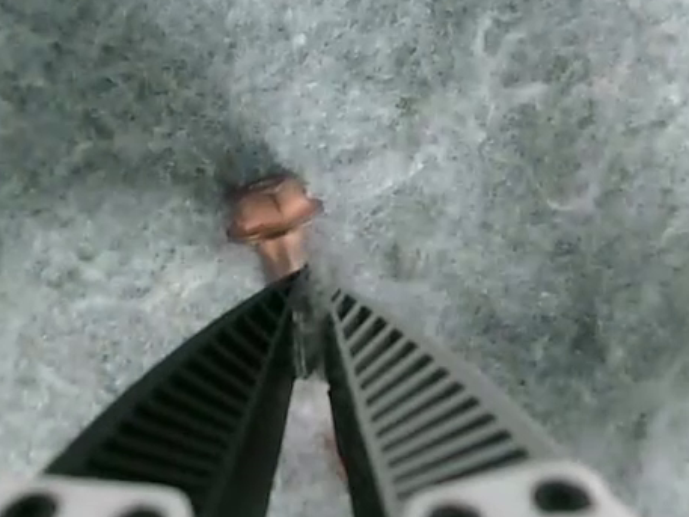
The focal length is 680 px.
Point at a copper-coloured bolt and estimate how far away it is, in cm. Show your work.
Location: (273, 216)
Opposite edges: (242, 185), (307, 253)
Span in pixels = √((307 - 242)² + (253 - 185)²) = 94 px
Real span ≈ 2.0 cm
Depth = focal length × real span / span in pixels = 680 × 2.0 / 94 = 14.5 cm
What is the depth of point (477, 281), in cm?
15.7
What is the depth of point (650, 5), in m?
0.16
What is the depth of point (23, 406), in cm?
13.9
